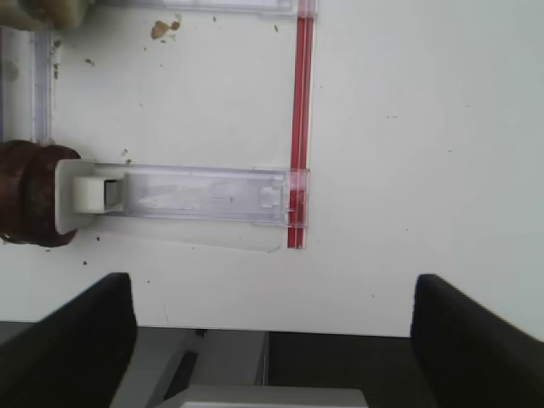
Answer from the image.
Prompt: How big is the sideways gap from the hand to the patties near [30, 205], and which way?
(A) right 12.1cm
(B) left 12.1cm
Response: B

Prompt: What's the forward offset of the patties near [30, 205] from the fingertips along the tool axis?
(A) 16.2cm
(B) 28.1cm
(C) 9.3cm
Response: C

